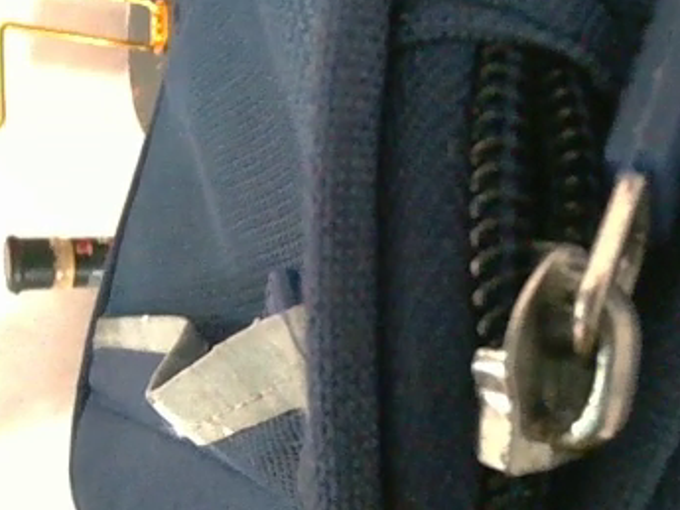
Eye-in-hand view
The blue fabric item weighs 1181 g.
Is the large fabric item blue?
Yes, it is dark blue.
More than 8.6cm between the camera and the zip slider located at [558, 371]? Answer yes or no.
no
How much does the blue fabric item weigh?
It weighs 1181 g.
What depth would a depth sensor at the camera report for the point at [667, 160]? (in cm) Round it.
5cm
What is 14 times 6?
14 times 6 is 84.
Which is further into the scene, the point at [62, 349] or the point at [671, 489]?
the point at [62, 349]
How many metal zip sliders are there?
There is one metal zip slider.
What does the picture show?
It shows a close-up of dark blue fabric, probably a bag, with a black zip, a silver metal slider and a pale grey strip, against a bright background.
